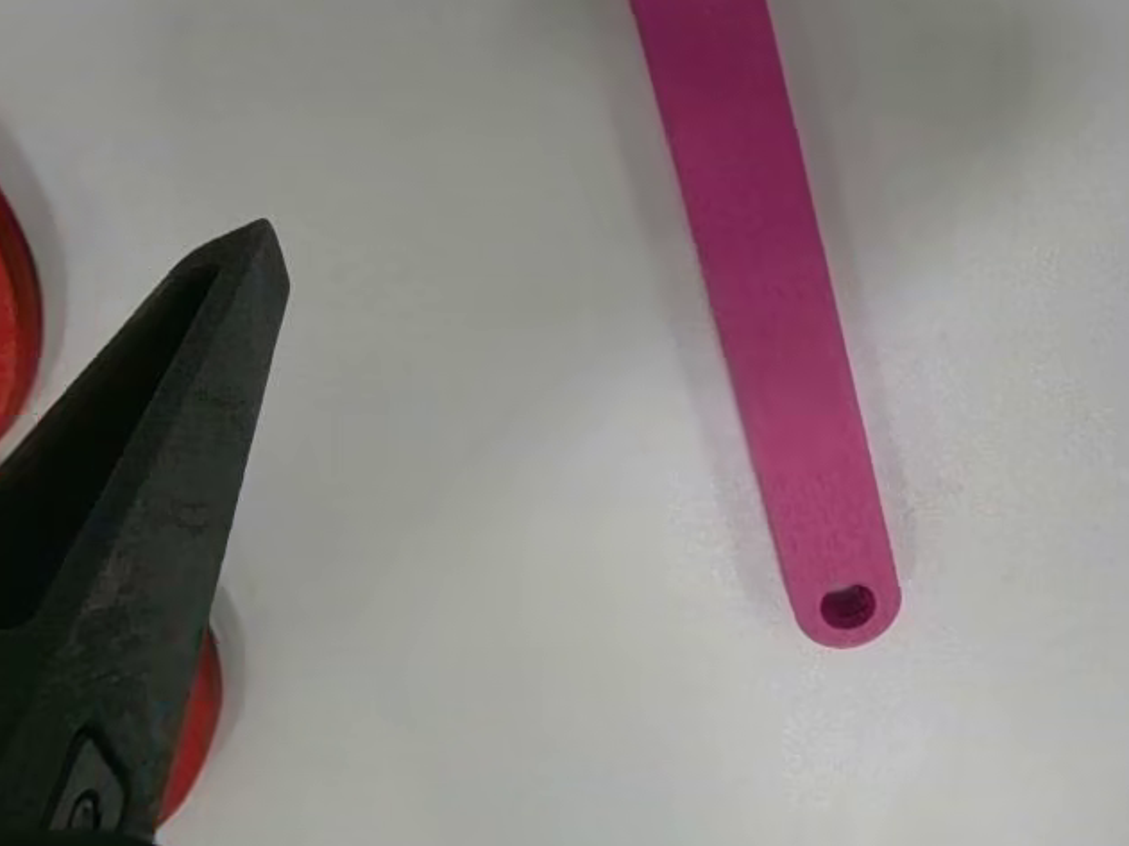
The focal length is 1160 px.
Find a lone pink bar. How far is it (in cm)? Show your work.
Position in the image: (754, 235)
Endpoints: (696, 254), (817, 223)
Size in the image = √((817 - 696)² + (254 - 223)²) = 125 px
True size ≈ 1.8 cm
Distance = focal length × true size / size in the image = 1160 × 1.8 / 125 = 16.7 cm
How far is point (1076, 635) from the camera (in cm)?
20.1
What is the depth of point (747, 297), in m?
0.170
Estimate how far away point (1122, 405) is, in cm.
18.6
